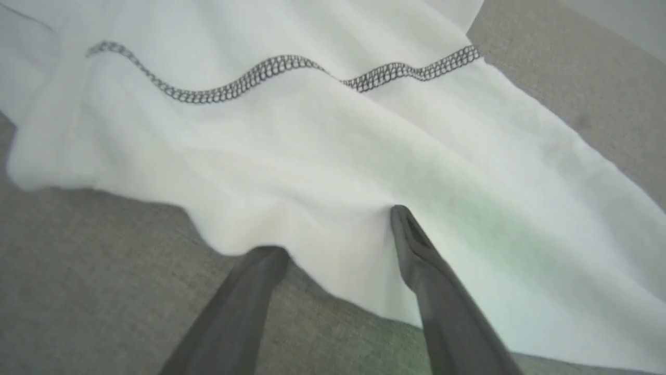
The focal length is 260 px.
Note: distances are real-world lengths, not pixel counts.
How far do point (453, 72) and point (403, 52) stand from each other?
0.028 m

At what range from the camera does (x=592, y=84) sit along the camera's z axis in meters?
0.145

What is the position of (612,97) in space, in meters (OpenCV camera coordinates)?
(0.167, -0.053, 0.143)

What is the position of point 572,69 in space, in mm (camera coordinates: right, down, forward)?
(144, -71, 147)

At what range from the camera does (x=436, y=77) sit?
134 millimetres

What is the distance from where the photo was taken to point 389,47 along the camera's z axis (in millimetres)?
134

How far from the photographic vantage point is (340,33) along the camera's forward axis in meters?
0.132

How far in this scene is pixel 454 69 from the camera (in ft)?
0.435

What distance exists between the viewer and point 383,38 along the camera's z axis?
5.31 inches

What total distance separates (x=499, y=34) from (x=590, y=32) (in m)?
0.090

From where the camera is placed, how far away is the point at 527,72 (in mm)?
139

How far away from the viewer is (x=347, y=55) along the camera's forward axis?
13.3cm

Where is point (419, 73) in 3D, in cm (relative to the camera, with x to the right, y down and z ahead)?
(4.6, -6.0, 13.4)

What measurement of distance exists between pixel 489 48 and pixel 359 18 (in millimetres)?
75

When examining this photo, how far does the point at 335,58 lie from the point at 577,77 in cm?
14.4

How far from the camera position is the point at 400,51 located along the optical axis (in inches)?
5.32
